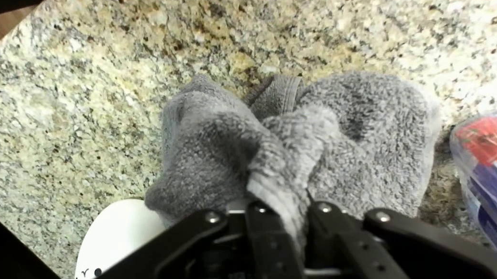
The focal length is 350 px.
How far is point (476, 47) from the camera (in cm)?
32.9
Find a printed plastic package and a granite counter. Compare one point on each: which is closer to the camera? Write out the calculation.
Printed plastic package: pixel (486, 181), depth ≈ 31.0 cm
Granite counter: pixel (95, 109), depth ≈ 43.1 cm
Compare the depths: 31.0 < 43.1
Closer: printed plastic package
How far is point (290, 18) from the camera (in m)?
0.34
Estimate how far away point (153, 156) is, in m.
0.45
